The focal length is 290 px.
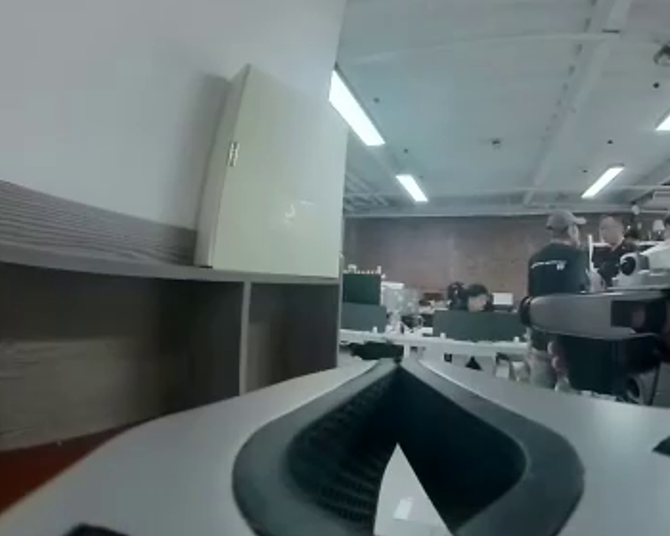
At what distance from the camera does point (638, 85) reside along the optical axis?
128.0 centimetres

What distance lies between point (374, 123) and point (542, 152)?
235.5cm

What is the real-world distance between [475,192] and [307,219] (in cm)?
412.6

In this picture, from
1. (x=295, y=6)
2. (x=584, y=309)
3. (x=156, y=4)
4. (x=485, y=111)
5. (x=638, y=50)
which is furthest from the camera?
(x=485, y=111)

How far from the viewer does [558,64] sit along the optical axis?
4.667 ft

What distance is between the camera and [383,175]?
406.4 centimetres

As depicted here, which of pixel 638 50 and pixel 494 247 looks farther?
pixel 494 247

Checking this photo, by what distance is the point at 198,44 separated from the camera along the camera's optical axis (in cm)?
36.7

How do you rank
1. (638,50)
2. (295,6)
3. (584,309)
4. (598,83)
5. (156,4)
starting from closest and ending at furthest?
1. (584,309)
2. (156,4)
3. (295,6)
4. (638,50)
5. (598,83)

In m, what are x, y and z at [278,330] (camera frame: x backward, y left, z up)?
(-0.630, 0.121, -0.133)

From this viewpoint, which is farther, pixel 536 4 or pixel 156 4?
pixel 536 4

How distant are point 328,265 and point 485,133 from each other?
308.0cm

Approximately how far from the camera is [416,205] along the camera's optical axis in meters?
4.499

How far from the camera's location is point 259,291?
1.896ft

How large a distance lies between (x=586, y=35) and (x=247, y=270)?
6.741 ft

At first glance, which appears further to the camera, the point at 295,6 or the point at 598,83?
the point at 598,83

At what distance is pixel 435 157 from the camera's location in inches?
137.33

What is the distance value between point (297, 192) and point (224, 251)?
16.0 cm

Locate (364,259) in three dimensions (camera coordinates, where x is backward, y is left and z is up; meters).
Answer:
(-5.032, -0.510, 0.142)

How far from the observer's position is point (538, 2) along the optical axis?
98.5 cm

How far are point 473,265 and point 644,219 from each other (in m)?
3.260

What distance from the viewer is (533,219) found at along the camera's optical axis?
12.840 ft

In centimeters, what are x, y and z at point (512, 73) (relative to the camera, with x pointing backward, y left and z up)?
(-168.1, -138.2, 153.5)
